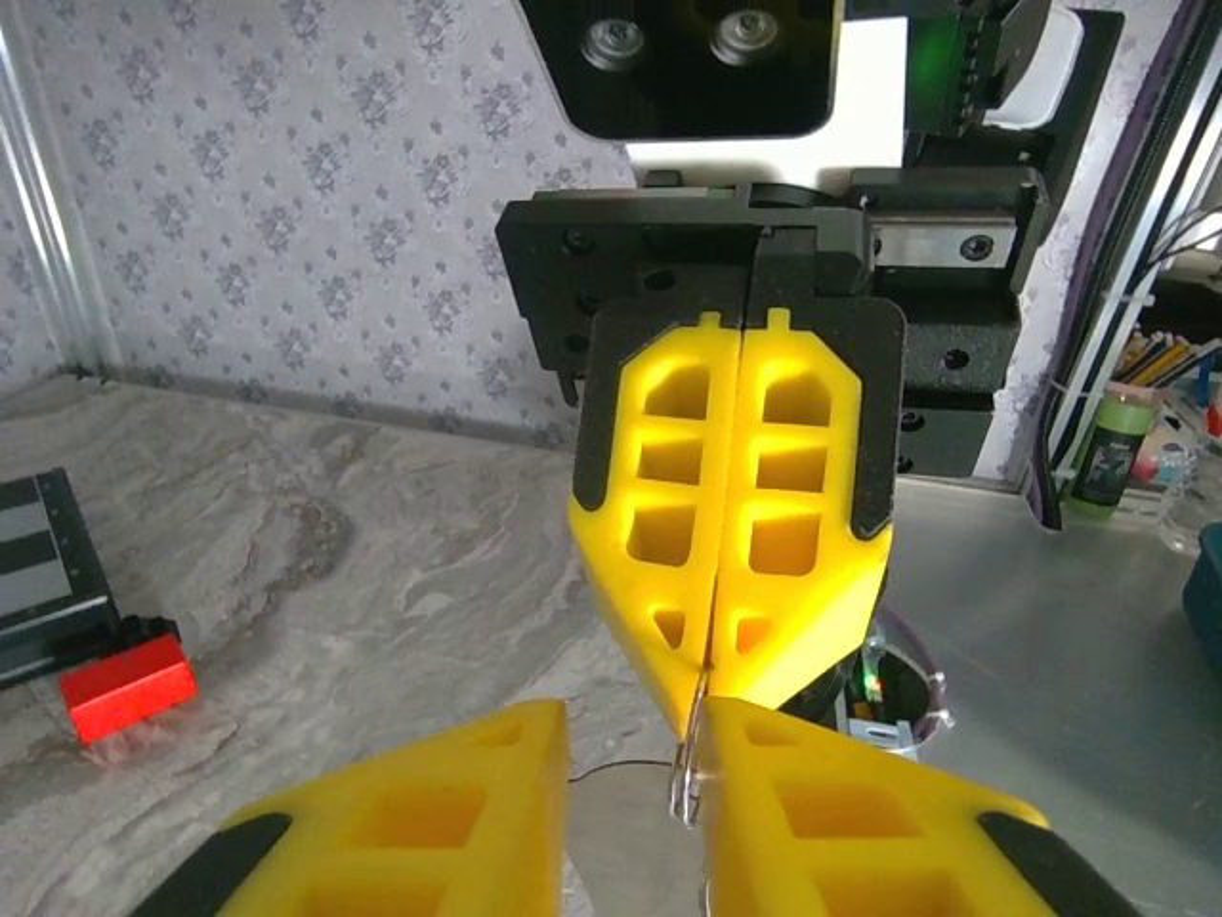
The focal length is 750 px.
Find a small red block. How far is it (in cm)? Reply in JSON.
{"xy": [128, 686], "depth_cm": 41.7}
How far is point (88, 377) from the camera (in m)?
0.842
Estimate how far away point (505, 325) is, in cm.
76.2
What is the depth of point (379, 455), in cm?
69.7
